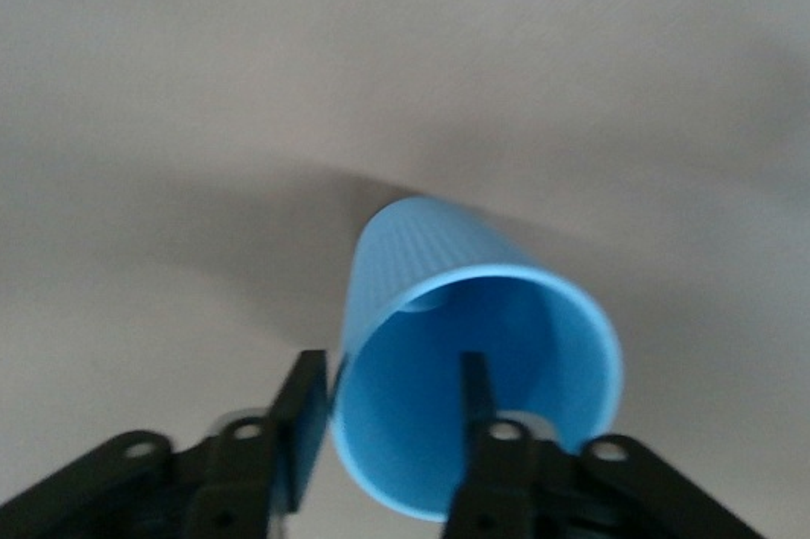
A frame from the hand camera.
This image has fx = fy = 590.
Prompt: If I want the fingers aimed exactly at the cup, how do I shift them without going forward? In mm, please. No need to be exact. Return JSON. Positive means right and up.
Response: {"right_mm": 52, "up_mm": 11}

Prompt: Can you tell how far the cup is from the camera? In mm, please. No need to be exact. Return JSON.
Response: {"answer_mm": 182}

